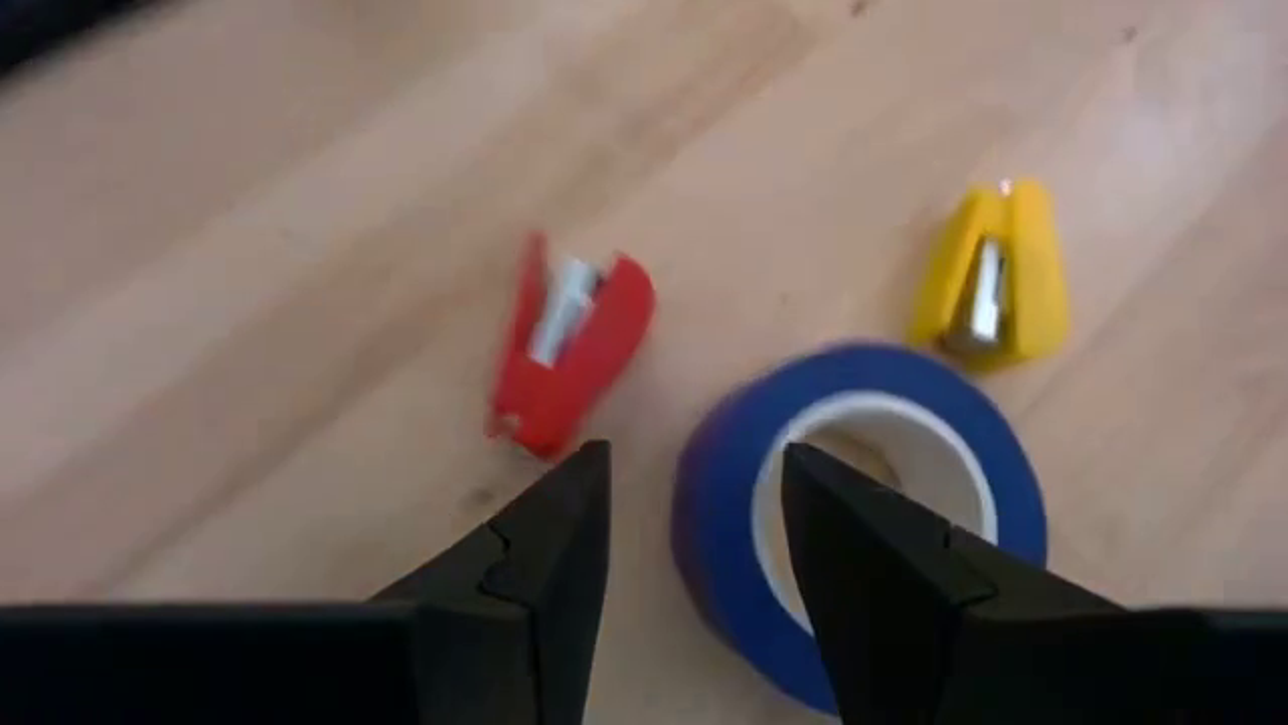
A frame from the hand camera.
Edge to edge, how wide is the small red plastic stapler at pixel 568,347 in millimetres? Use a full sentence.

The small red plastic stapler at pixel 568,347 measures 21 mm across.

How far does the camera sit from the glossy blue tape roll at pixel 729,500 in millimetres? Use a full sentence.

Along the camera's viewing axis, the glossy blue tape roll at pixel 729,500 is 106 mm out.

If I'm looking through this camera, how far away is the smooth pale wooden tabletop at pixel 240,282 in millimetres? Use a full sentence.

Looking through the camera, the smooth pale wooden tabletop at pixel 240,282 is about 124 mm away.

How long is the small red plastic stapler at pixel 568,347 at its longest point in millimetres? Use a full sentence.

The object referred to as the small red plastic stapler at pixel 568,347 is roughly 35 mm long.

